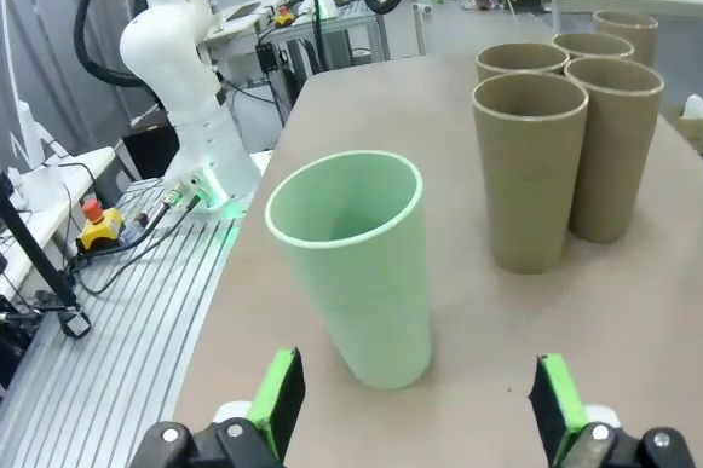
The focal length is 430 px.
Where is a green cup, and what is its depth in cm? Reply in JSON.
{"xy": [357, 263], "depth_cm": 21.3}
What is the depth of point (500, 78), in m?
0.330
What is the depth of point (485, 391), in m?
0.299
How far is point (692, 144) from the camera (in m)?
1.911
